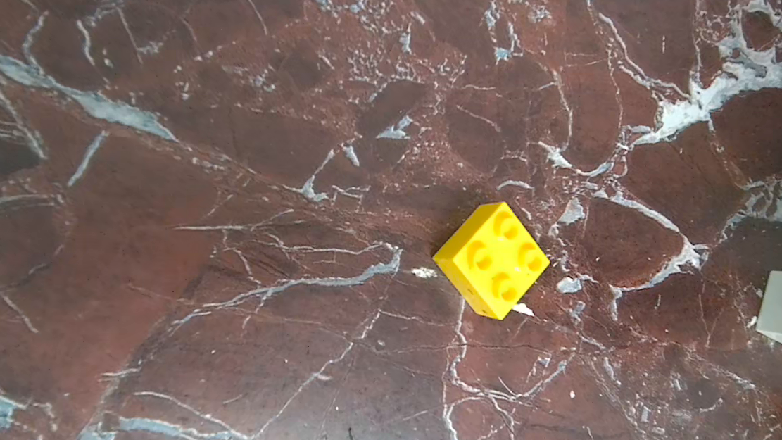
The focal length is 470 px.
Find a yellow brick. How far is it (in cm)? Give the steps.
Location: (493, 260)
Edge pixels: (459, 228), (526, 290)
Size in the image = √((526 - 459)² + (290 - 228)²) = 91 px
Real size ≈ 3.5 cm
Depth = focal length · real size / size in the image = 470 · 3.5 / 91 = 18.1 cm
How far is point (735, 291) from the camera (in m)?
0.25
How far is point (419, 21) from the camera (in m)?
0.20
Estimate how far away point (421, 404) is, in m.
0.20
